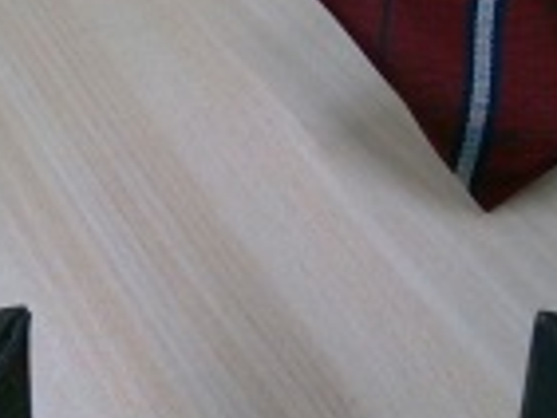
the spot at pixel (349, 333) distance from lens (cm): 17.7
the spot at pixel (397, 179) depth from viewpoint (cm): 19.1
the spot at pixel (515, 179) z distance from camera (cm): 18.0
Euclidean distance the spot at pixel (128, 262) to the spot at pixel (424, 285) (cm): 6.4
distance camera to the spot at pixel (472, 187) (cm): 18.2
